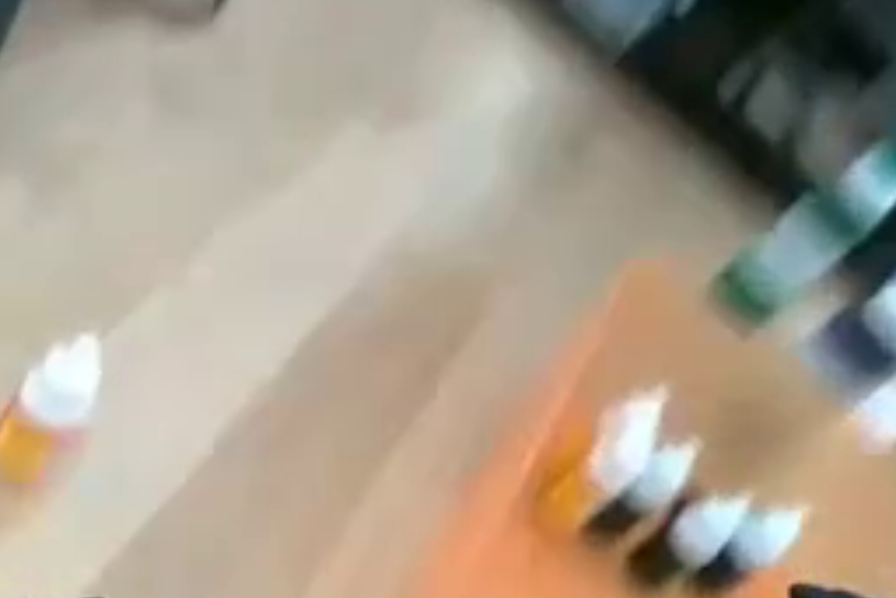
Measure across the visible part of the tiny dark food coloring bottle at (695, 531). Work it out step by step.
Real size ≈ 4.6 cm
Opposite edges: (640, 587), (729, 498)
Size in pixels = √((729 - 640)² + (587 - 498)²) = 126 px
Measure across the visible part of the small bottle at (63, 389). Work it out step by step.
Real size ≈ 4.4 cm
Opposite edges: (7, 477), (96, 339)
Size in pixels = √((96 - 7)² + (477 - 339)²) = 164 px
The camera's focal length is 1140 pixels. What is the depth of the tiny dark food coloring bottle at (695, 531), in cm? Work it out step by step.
Distance from the camera = focal length × real size / size in pixels = 1140 × 4.6 / 126 = 41.6 cm
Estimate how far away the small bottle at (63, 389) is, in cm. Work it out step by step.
Distance from the camera = focal length × real size / size in pixels = 1140 × 4.4 / 164 = 30.6 cm
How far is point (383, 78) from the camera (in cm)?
53.3
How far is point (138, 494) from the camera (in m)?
0.320
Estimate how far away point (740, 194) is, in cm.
68.3
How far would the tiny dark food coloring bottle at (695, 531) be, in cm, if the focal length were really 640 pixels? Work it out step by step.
Distance from the camera = focal length × real size / size in pixels = 640 × 4.6 / 126 = 23.4 cm
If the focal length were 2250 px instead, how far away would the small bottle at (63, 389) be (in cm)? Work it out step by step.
Distance from the camera = focal length × real size / size in pixels = 2250 × 4.4 / 164 = 60.4 cm
